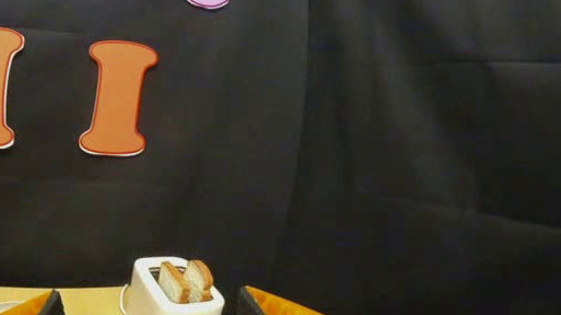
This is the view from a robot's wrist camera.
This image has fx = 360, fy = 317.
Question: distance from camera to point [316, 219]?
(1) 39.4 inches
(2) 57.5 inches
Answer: (1)

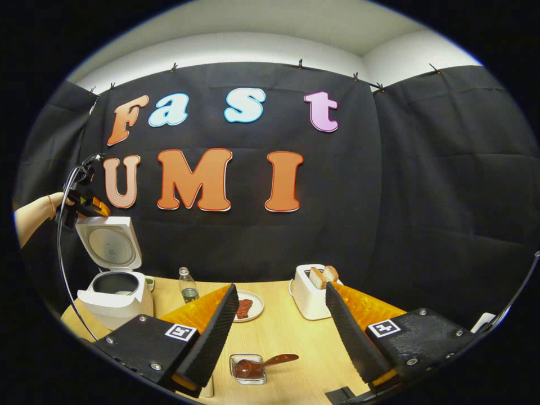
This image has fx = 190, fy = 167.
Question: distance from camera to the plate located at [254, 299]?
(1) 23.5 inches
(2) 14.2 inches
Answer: (1)

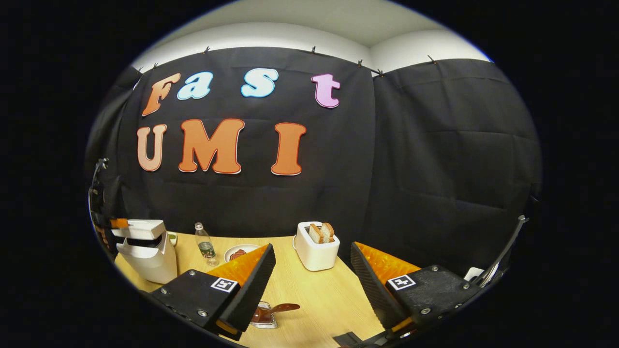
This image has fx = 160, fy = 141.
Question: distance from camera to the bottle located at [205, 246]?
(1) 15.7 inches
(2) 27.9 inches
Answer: (1)

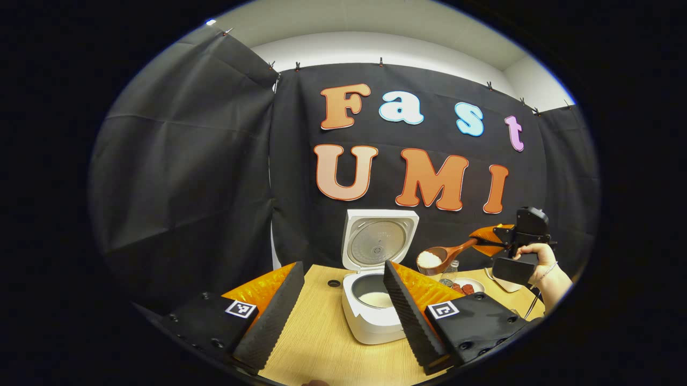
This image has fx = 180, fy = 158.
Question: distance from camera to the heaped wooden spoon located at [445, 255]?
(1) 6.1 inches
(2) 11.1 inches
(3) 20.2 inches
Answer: (2)

